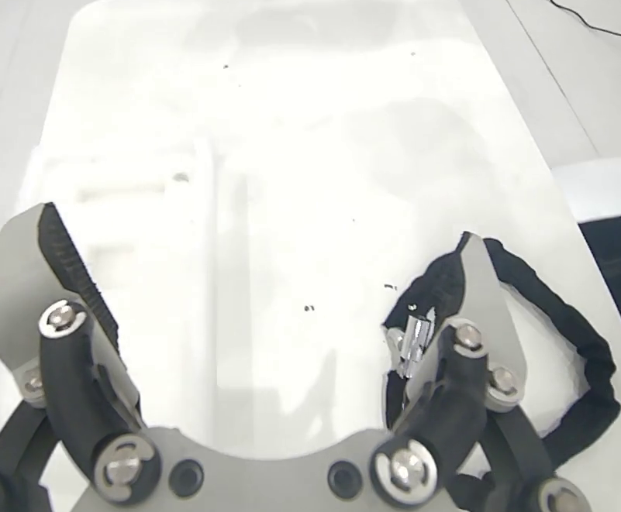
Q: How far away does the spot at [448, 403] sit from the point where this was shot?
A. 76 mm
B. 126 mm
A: A
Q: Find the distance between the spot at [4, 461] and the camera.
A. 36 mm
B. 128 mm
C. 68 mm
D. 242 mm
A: C
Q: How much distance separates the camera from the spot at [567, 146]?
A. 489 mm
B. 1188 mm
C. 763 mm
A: B
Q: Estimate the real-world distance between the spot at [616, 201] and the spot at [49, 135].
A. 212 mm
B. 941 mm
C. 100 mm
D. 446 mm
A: B
